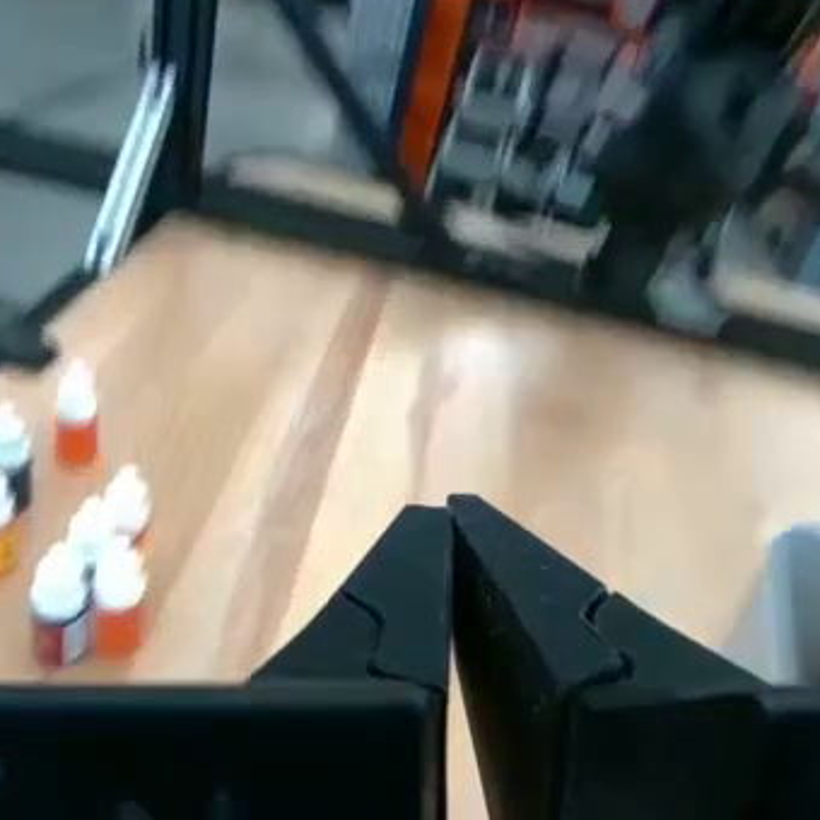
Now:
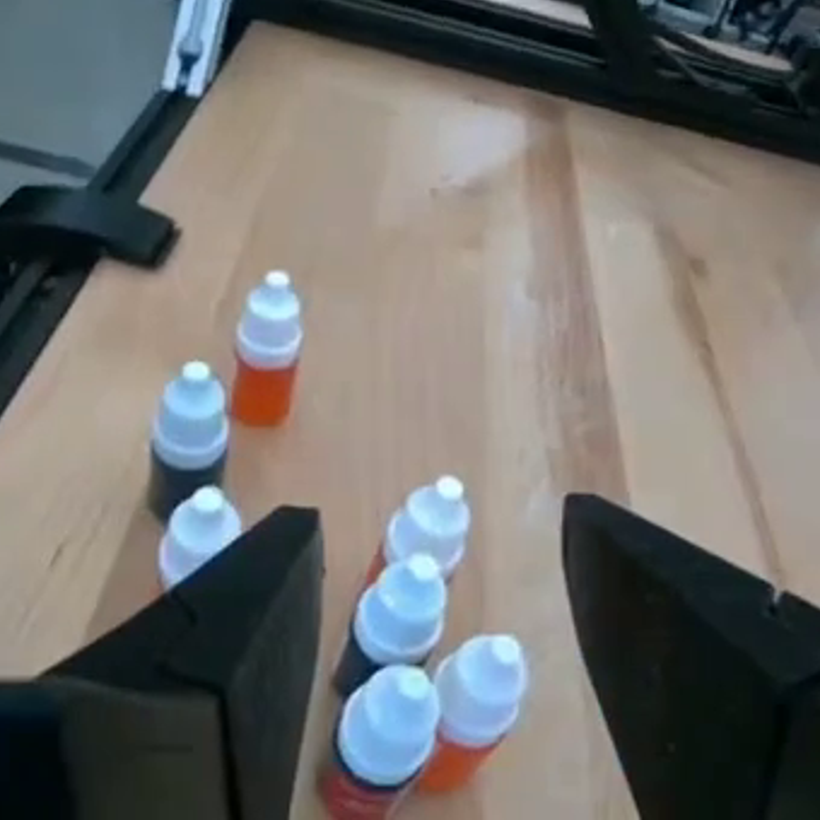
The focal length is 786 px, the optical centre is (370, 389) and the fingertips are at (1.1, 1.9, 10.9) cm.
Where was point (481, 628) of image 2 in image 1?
[174, 583]
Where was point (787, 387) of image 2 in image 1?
[476, 467]
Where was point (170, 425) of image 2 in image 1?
out of view
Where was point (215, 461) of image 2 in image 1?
[18, 472]
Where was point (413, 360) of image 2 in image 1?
[196, 434]
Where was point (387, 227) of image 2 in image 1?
[214, 352]
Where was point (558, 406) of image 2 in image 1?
[288, 466]
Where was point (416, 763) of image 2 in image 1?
[74, 610]
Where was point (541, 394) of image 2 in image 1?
[279, 458]
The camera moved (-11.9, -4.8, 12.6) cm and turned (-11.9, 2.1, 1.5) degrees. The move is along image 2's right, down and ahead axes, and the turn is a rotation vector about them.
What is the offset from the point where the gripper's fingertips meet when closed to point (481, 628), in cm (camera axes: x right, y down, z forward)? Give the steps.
In image 1: (174, 583)
Lens distortion: small
Without the rotation = (174, 583) rotated by (11.9, -2.1, -1.5) degrees = (152, 422)
Shift in x = 152 - 481 = -329 px
Pixels from centre = 152 - 370 = -218 px
Depth = (focal length × move right - pixels from centre × move ahead) / shift = (786 × (-11.9) - (-218) × 12.6) / (-329) = (-9353.4 - (-2746.8)) / (-329) = -6606.6 / (-329) = 20.1 cm
Right of the camera = (x - centre x) × depth / focal length = (481 - 370) × 20.1 / 786 = 2.8 cm
Down from the camera = (y - centre y) × depth / focal length = (628 - 389) × 20.1 / 786 = 6.1 cm
From the fingertips = (right, down, depth) - fingertips = (2.8, 6.1, 20.1) - (1.1, 1.9, 10.9) = (1.7, 4.2, 9.2) cm
Between the fingers? no
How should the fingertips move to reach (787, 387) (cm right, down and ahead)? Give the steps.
In image 1: (476, 467)
Lens distortion: small
Without the rotation = (476, 467) rotated by (11.9, -2.1, -1.5) degrees = (447, 301)
Shift in x = 447 - 787 = -340 px
Pixels from centre = 447 - 370 = 77 px
Depth = (focal length × move right - pixels from centre × move ahead) / shift = (786 × (-11.9) - 77 × 12.6) / (-340) = (-9353.4 - 970.2) / (-340) = -10323.6 / (-340) = 30.4 cm
Right of the camera = (x - centre x) × depth / focal length = (787 - 370) × 30.4 / 786 = 16.1 cm
Down from the camera = (y - centre y) × depth / focal length = (387 - 389) × 30.4 / 786 = -0.1 cm
From the fingertips = (right, down, depth) - fingertips = (16.1, -0.1, 30.4) - (1.1, 1.9, 10.9) = (15.0, -2.0, 19.5) cm
Between the fingers? no
